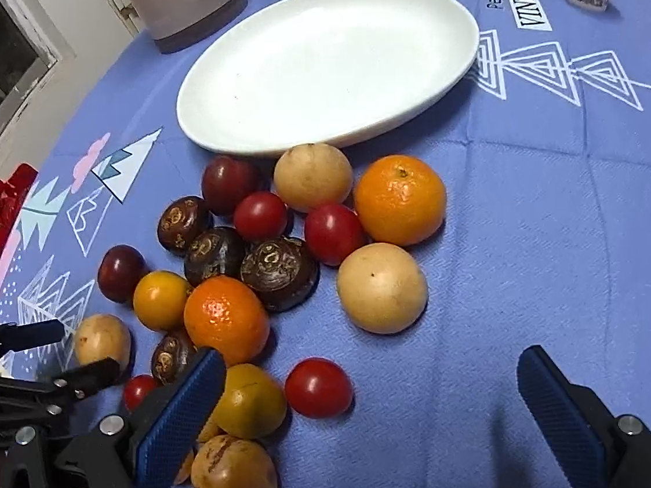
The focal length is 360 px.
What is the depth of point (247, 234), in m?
0.197
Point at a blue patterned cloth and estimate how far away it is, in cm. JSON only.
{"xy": [618, 228], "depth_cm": 17.3}
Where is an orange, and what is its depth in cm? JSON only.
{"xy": [399, 197], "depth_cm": 16.9}
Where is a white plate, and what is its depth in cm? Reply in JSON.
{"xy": [338, 64], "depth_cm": 27.5}
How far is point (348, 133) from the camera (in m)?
0.191
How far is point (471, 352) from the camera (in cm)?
16.3
